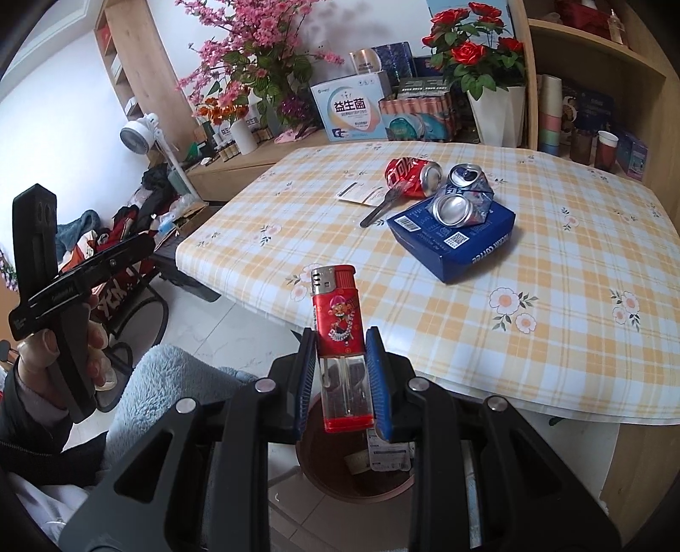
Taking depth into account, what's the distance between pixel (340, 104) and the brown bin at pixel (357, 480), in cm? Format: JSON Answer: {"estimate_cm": 113.7}
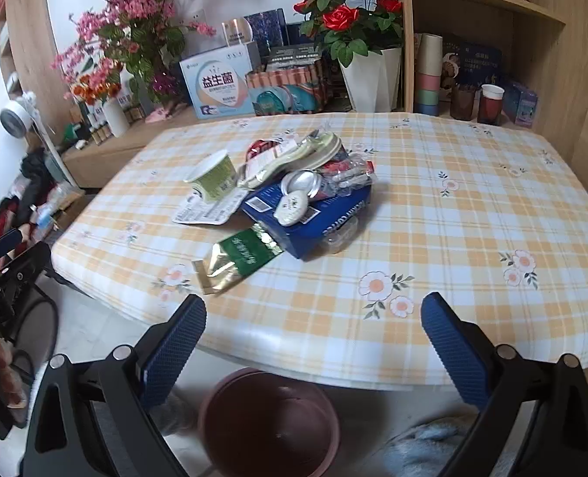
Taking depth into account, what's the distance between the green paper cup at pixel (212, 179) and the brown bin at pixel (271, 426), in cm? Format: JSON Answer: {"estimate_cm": 62.7}
